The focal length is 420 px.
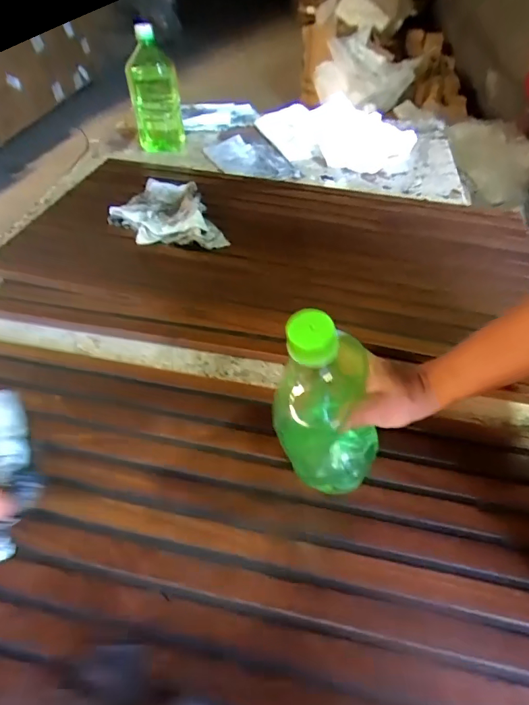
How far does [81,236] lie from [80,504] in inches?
17.64

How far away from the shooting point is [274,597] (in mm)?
333

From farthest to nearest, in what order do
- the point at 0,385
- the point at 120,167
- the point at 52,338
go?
the point at 120,167 → the point at 52,338 → the point at 0,385

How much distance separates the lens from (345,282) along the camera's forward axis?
1.904 feet

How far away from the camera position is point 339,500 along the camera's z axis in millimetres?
383

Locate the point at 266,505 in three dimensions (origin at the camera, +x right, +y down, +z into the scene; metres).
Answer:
(0.002, 0.140, 0.381)

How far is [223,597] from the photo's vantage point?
1.095 ft

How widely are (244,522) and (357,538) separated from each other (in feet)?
0.326

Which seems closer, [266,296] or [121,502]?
[121,502]

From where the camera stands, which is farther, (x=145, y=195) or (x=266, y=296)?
(x=145, y=195)

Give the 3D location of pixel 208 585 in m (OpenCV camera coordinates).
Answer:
(-0.046, 0.189, 0.339)

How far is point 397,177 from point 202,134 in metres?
0.471

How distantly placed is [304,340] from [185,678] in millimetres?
257

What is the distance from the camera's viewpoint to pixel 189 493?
389 millimetres

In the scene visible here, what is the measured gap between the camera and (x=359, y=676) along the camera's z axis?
300mm

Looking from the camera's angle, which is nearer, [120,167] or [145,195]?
[145,195]

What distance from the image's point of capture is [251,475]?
40.1cm

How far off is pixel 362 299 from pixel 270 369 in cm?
16.1

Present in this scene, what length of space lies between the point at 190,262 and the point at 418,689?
0.528 m

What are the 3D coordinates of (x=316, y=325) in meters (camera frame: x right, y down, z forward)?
(0.032, -0.016, 0.257)

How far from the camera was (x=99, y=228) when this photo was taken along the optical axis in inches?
26.33

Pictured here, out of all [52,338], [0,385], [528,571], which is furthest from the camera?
[52,338]

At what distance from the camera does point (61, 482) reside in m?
0.395
